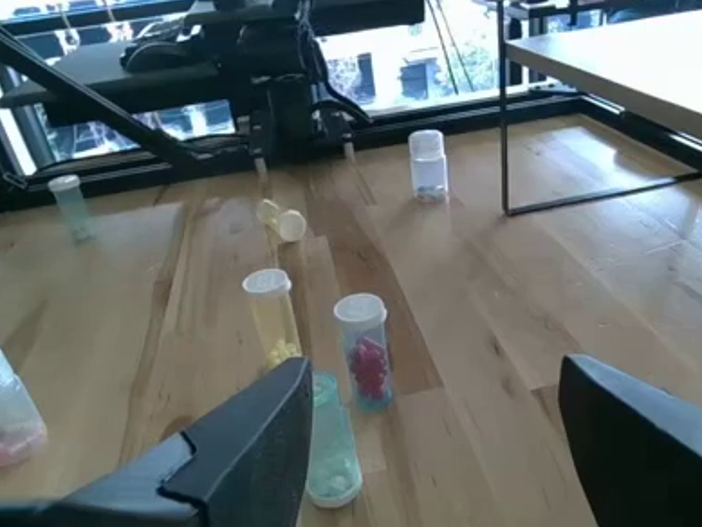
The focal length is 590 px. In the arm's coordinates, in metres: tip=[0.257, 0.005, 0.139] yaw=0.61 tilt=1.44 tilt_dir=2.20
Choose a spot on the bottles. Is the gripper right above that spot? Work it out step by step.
Bottles: at (360, 354)
Spot straight below the gripper: below the image
Gap right in the image ≈ -0.040 m
Gap up in the image ≈ 0.167 m
Image right, in the arm's axes = (cos(yaw), sin(yaw)) = (cos(0.61), sin(0.61)) = (0.820, 0.573)
Image up, in the arm's axes = (-sin(yaw), cos(yaw)) = (-0.573, 0.820)
Move = gap right × image right + gap up × image up = -0.040 × (0.820, 0.573) + 0.167 × (-0.573, 0.820) = (-0.128, 0.114) m
New position = tip + move = (0.257, 0.005) + (-0.128, 0.114) = (0.129, 0.119) m
Distance to move = √((-0.128)² + 0.114²) = 0.171 m
Lined up (within 0.02 m)? 0.171 ≥ 0.02, so no
